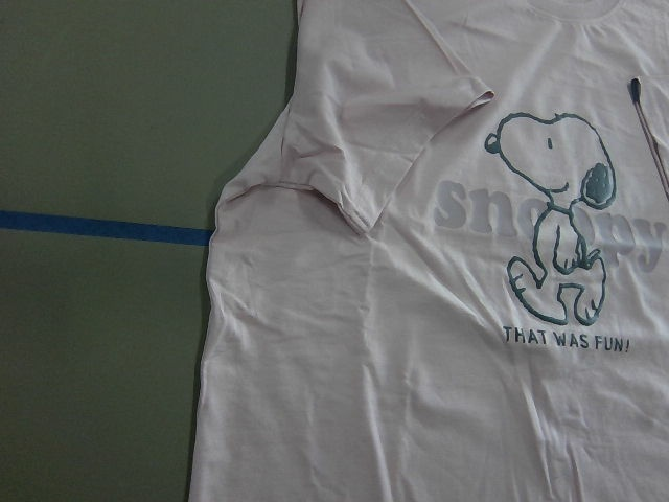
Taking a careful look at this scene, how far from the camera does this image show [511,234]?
0.36 m

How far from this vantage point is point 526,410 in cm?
33.2

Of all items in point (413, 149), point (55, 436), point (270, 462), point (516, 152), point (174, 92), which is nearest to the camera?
point (55, 436)

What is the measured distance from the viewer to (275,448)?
28.3cm

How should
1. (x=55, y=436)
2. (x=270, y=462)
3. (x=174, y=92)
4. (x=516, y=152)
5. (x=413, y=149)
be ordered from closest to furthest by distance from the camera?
(x=55, y=436) → (x=270, y=462) → (x=174, y=92) → (x=413, y=149) → (x=516, y=152)

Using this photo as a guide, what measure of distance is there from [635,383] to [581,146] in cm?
18.7

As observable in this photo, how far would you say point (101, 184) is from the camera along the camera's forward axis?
0.28 meters

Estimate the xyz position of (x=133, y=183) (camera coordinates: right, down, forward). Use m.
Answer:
(-0.120, -0.042, 0.288)

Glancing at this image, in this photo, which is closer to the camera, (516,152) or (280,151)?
(280,151)

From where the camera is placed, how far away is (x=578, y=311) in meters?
0.36

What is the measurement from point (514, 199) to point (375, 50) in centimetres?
15.0

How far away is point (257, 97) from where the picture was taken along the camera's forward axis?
32.2 centimetres

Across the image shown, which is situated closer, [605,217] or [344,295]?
[344,295]

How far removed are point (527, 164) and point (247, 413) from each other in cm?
27.2

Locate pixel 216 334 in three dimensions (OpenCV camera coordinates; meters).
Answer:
(-0.069, 0.047, 0.284)

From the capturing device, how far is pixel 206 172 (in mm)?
302

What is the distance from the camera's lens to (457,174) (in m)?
0.35

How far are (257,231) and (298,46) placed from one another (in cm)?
13.7

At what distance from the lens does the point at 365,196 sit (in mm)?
326

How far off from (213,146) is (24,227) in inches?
4.54

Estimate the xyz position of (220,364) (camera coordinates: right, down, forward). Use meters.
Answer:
(-0.066, 0.064, 0.281)

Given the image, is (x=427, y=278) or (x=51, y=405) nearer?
(x=51, y=405)

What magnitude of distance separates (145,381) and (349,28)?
0.27m
